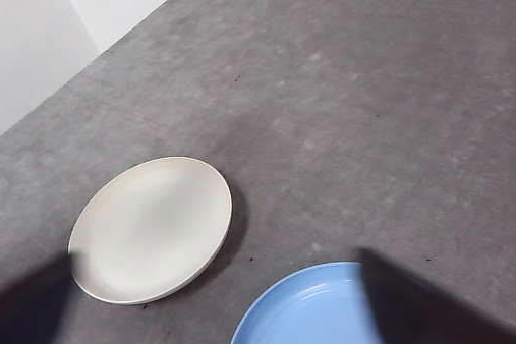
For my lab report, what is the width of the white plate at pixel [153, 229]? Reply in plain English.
The breadth of the white plate at pixel [153, 229] is about 20.0cm.
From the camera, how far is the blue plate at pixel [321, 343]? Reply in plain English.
The distance from the camera to the blue plate at pixel [321, 343] comes out to 39.2cm.
